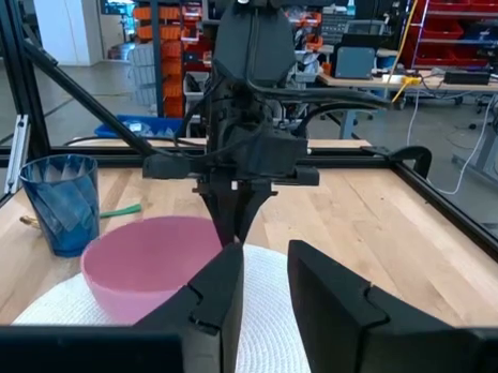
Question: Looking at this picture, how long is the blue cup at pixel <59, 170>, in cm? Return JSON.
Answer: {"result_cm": 13.4}

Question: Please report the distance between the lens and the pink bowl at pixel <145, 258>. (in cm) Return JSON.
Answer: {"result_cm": 39.1}

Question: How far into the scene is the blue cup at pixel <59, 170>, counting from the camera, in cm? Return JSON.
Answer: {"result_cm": 46.5}

